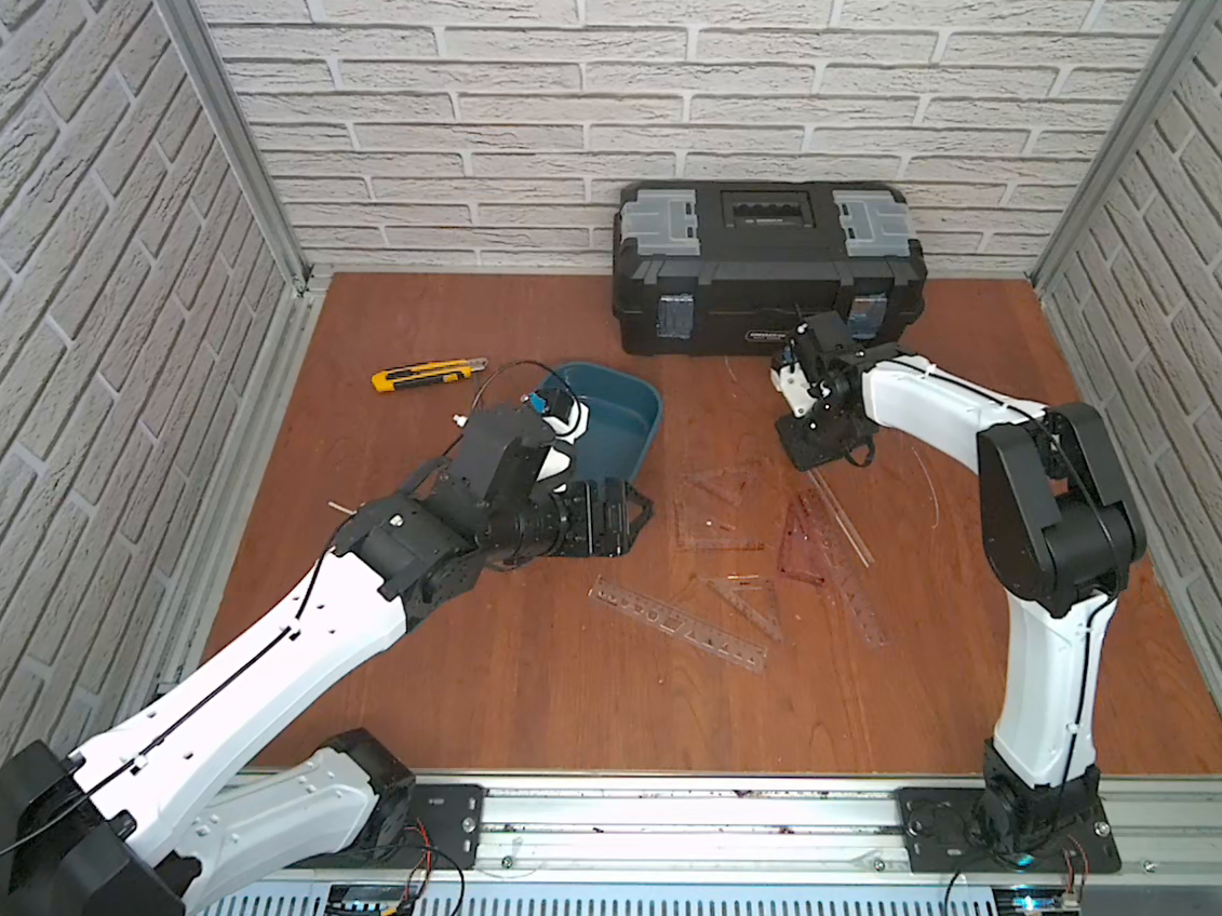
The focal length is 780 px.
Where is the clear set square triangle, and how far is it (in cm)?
(695, 529), 95.4 cm
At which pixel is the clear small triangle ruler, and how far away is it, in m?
(754, 600), 0.903 m
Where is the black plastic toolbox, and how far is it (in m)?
(811, 268), 0.999 m
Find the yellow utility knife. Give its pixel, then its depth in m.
(419, 373), 1.097 m
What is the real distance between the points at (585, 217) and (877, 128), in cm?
43.5
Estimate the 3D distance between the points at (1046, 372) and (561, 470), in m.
0.814
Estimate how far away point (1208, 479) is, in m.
0.912
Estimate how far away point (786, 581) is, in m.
0.921
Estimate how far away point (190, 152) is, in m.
0.978
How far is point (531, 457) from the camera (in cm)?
58.0
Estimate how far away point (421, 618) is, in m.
0.542
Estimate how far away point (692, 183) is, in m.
1.121
